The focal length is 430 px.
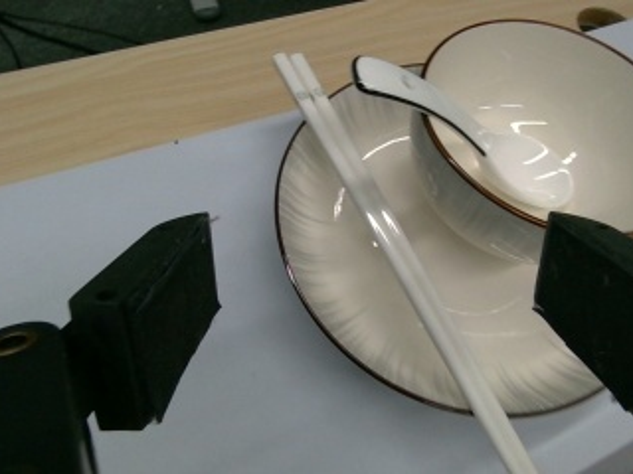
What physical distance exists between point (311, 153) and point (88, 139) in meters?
0.142

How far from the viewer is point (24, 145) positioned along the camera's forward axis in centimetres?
25.8

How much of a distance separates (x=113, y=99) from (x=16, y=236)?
0.356 feet

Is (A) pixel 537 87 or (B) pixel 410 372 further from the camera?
(A) pixel 537 87

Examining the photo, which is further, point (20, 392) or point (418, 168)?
point (418, 168)

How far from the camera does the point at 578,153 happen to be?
0.196m

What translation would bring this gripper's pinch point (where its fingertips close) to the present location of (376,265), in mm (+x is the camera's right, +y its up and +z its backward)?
(10, -12, -92)

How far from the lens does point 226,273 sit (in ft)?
0.684

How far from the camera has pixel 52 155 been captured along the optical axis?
0.844 feet

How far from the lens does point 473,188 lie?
0.147 m

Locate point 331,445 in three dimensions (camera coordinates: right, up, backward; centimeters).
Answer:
(0.6, -8.6, -17.6)

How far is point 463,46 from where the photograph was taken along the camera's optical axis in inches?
7.27

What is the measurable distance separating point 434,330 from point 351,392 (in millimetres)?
46

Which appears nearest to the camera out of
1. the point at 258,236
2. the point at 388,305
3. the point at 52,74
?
the point at 388,305

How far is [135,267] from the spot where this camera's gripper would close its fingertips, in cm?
6.0

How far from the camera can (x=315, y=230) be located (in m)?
0.204

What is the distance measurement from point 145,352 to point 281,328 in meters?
0.128

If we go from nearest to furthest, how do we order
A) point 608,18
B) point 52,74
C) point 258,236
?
point 258,236 < point 52,74 < point 608,18

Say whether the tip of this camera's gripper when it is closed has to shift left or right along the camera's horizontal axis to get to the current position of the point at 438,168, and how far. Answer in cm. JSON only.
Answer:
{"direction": "right", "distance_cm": 2.7}

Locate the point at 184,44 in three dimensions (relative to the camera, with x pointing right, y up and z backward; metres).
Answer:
(-0.089, 0.132, -0.301)

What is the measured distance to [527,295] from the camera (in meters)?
0.200

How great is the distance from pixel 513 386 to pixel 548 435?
0.105 feet

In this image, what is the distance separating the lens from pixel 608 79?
185 mm

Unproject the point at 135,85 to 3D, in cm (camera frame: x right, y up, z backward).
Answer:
(-11.5, 9.7, -28.3)

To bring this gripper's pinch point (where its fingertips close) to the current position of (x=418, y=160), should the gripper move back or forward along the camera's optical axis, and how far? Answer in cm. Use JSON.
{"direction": "forward", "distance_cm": 6.6}

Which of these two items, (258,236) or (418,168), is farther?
(258,236)
